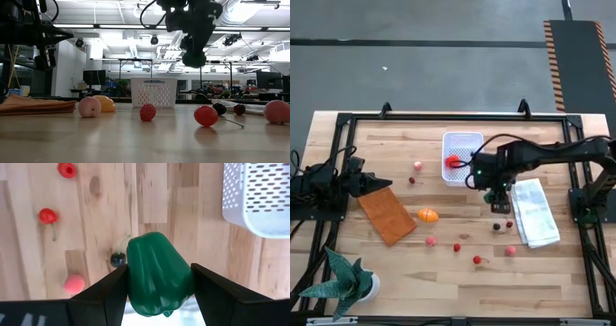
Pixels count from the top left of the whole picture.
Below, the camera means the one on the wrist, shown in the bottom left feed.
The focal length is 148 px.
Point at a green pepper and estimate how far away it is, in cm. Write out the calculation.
Pixel: (158, 278)
Endpoints: (159, 233), (161, 313)
Size in pixels = sqrt((161 - 159)^2 + (313 - 233)^2) = 80 px
Actual size: about 5.2 cm
Depth = focal length * actual size / size in pixels = 148 * 5.2 / 80 = 9.6 cm
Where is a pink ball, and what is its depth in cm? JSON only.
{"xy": [73, 284], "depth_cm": 24.0}
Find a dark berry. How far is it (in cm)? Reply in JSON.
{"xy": [117, 259], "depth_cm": 22.1}
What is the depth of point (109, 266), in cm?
24.7
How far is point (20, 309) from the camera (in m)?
0.035
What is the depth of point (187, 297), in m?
0.091
